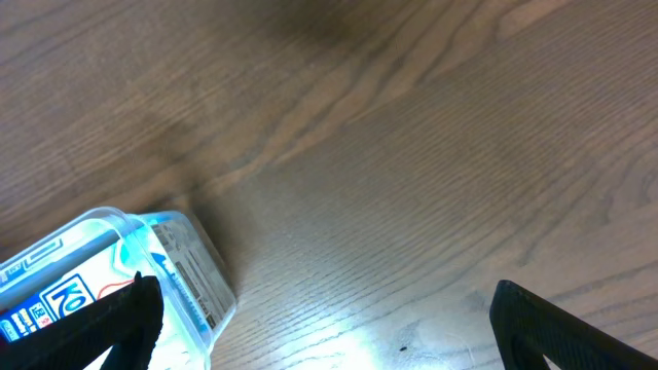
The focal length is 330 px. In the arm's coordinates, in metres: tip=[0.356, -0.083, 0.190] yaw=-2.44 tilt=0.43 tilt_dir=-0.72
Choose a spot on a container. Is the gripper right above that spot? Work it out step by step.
Container: pixel (110, 245)
Going straight down, the gripper lands at: (342, 223)
Offset right in the image ≈ -0.195 m
Offset up in the image ≈ -0.017 m
Image right, in the arm's axes = (cos(yaw), sin(yaw)) = (cos(-2.44), sin(-2.44)) = (-0.764, -0.645)
Image up, in the arm's axes = (-sin(yaw), cos(yaw)) = (0.645, -0.764)
Move = offset right × image right + offset up × image up = -0.195 × (-0.764, -0.645) + (-0.017) × (0.645, -0.764) = (0.138, 0.139) m
New position = tip + move = (0.356, -0.083) + (0.138, 0.139) = (0.494, 0.056) m
Distance to move = √(0.138² + 0.139²) = 0.196 m
Lined up (within 0.02 m)? 0.196 ≥ 0.02, so no
